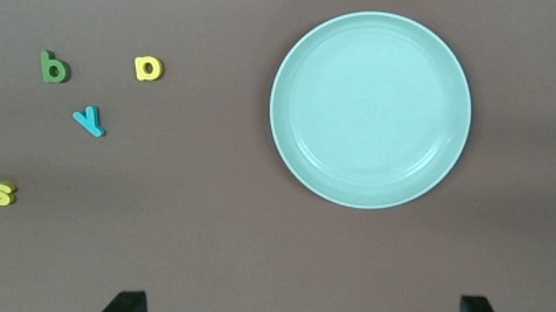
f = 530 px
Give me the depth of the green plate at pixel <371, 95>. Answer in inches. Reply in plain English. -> From the viewpoint of this photo, the green plate at pixel <371, 95> is 21.3 inches away.
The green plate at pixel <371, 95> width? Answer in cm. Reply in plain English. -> The green plate at pixel <371, 95> is approximately 19.8 centimetres in width.
